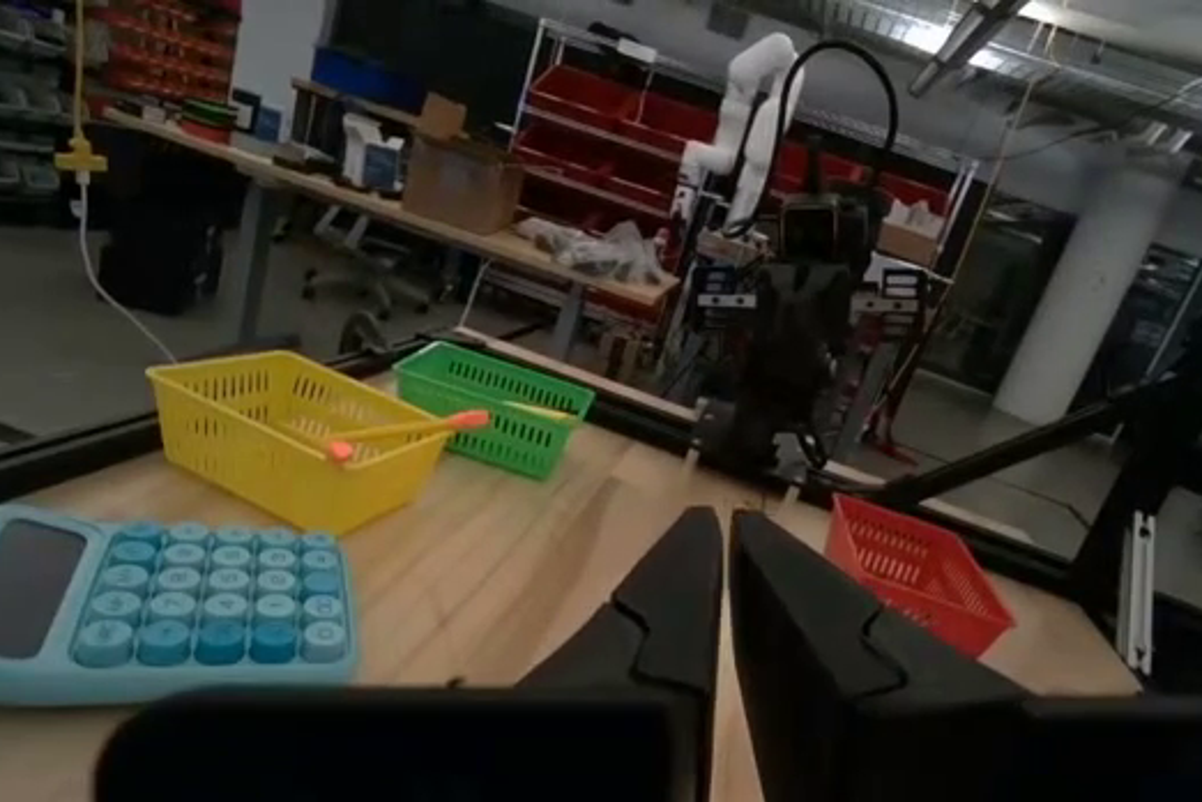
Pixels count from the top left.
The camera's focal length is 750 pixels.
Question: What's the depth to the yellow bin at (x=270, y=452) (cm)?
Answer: 41.7

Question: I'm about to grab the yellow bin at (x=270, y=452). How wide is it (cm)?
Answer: 16.5

